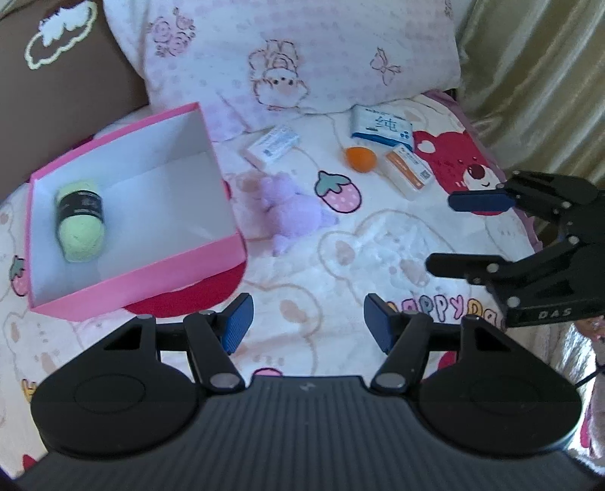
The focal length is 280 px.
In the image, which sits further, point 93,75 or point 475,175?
point 475,175

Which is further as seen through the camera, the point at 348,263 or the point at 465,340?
the point at 348,263

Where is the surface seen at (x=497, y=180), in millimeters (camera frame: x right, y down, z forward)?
(398, -113, 485)

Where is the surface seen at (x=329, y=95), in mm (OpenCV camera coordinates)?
(43, -248, 461)

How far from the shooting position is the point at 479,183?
1.559 ft

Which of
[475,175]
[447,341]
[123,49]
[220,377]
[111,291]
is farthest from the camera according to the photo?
[475,175]

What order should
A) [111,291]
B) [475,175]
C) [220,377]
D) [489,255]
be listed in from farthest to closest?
[475,175] > [111,291] > [489,255] > [220,377]

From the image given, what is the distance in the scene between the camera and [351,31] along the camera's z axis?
0.394 meters

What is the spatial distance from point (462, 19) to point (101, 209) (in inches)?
42.34

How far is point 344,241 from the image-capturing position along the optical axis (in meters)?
0.404

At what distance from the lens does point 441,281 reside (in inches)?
15.40

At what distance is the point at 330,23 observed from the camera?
0.375 m

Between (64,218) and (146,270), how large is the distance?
0.177m

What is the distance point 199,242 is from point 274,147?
0.604 ft

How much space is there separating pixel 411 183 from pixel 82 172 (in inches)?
20.09

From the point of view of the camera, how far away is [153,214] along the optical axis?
37.6cm

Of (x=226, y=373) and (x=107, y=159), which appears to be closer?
(x=226, y=373)

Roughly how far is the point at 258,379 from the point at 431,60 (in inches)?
24.83

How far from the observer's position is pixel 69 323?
29.1cm

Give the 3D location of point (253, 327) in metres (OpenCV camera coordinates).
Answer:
(-0.066, 0.117, 0.342)

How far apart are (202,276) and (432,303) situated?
32.3 cm

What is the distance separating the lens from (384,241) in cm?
40.9

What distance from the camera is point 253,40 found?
0.353 metres
